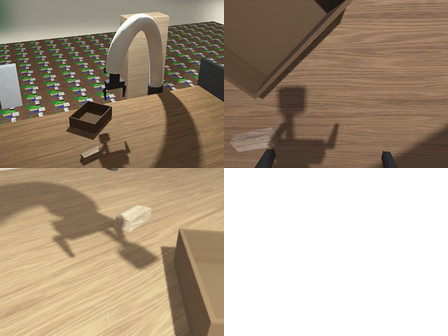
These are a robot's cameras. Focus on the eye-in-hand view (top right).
18 centimetres — is the point at 339,77 closer than that to the camera?
No
20 centimetres — is the block at 254,140 closer than that to the camera?
No
60 centimetres — is the point at 272,91 closer than that to the camera?
Yes
14 centimetres — is the bin at 270,37 closer than that to the camera?
No
12 centimetres — is the point at 324,58 closer than that to the camera?
No
84 centimetres — is the point at 435,160 closer than that to the camera?
Yes
